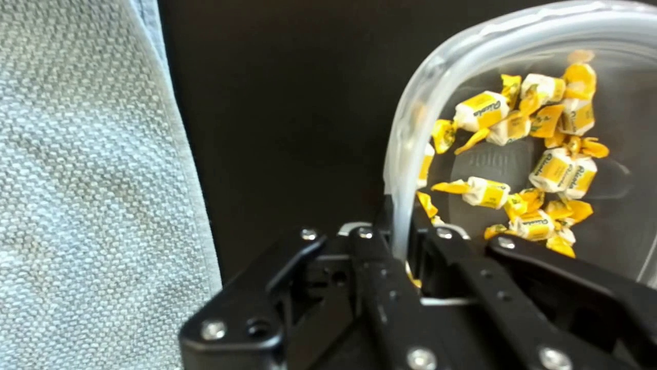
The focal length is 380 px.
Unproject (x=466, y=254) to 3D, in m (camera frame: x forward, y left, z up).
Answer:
(0.112, -0.040, -0.020)

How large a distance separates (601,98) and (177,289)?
0.846 ft

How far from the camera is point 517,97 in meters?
0.189

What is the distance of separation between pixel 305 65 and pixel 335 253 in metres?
0.120

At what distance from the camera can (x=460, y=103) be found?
194 mm

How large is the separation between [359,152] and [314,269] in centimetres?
11.7

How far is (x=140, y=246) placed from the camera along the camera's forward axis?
21.8 centimetres

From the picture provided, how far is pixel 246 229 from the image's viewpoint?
22.4 cm

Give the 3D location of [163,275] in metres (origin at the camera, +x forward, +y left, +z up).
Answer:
(0.223, 0.099, -0.053)

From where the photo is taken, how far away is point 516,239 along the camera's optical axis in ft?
0.397

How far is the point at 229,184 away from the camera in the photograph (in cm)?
21.5

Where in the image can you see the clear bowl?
(402, 165)

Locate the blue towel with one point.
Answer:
[103, 179]

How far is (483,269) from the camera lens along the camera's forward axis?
0.329ft

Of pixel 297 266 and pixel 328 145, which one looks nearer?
pixel 297 266

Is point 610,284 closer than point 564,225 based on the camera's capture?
Yes

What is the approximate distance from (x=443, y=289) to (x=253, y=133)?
13.5cm

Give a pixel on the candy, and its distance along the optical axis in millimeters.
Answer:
(552, 169), 198 millimeters

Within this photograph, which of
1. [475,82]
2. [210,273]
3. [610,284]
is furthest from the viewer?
[210,273]

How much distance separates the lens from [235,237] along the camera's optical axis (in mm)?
225
